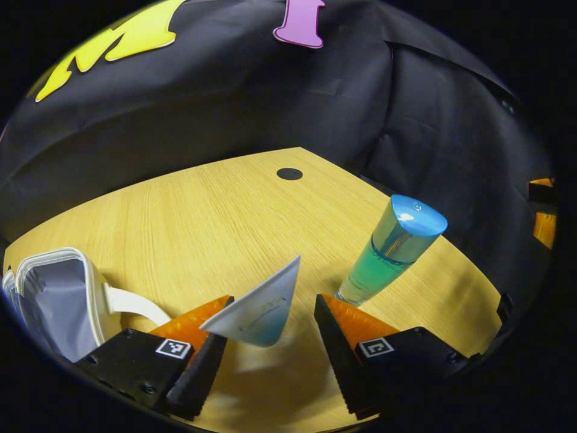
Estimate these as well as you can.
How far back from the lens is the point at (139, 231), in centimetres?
22.2 centimetres
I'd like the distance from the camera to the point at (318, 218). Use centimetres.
29.3 centimetres
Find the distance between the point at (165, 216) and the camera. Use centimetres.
25.6 centimetres
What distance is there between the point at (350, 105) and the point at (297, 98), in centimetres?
18.7 centimetres
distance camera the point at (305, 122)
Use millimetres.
469 millimetres
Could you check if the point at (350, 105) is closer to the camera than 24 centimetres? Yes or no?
No
